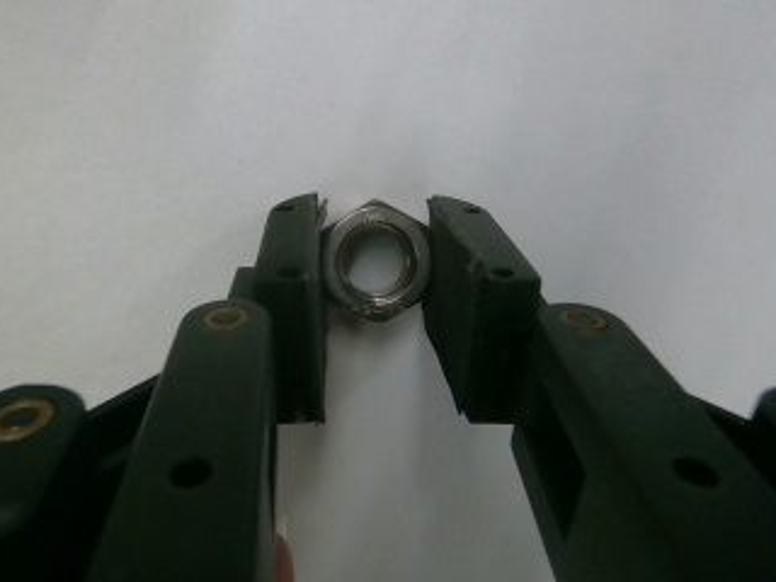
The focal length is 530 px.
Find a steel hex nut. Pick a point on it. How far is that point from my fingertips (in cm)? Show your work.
Where the fingertips would meet: at (367, 268), depth ~ 10.8 cm
Steel hex nut: at (374, 219), depth ~ 9.5 cm
Forward = object depth - fingertip depth = 9.5 - 10.8 = -1.3 cm
Right of the fingertips ~ 0.1 cm
Down from the fingertips ~ -0.8 cm
Distance = sqrt(forward**2 + right**2 + down**2) = sqrt((-1.3)**2 + 0.1**2 + (-0.8)**2) = 1.5 cm
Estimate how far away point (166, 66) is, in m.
0.108
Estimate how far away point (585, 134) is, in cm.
11.3
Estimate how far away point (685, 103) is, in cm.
11.3
